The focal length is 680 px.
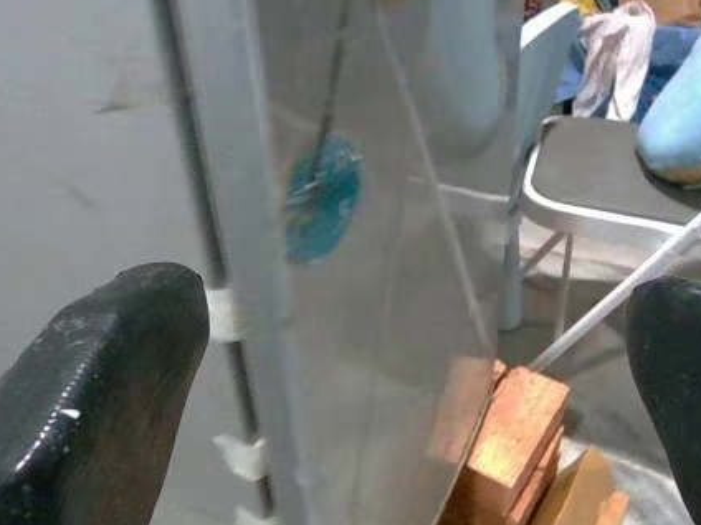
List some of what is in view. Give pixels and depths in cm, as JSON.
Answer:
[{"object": "blue round sticker", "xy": [321, 200], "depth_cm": 37.5}]

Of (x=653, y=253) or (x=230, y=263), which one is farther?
(x=653, y=253)

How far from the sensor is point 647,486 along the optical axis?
1029 mm

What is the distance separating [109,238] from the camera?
0.381 metres

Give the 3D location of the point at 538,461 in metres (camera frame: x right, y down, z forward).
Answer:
(0.253, 0.269, 0.903)

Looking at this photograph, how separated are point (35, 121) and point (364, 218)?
0.194 m

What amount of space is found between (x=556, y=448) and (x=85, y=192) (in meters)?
0.804

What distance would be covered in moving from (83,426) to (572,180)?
1.033 metres

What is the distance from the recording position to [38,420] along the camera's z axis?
0.062 meters

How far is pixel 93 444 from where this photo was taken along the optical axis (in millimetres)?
65

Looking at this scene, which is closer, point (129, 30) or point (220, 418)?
point (129, 30)

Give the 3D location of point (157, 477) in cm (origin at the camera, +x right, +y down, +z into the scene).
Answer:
(-2.4, 2.7, 8.5)

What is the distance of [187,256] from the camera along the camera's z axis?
14.00 inches

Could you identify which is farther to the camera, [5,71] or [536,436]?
[536,436]

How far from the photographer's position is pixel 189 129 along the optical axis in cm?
31.2

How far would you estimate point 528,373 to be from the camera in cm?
96.7

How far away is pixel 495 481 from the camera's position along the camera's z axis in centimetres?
82.9

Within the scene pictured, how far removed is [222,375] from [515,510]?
1.947 feet
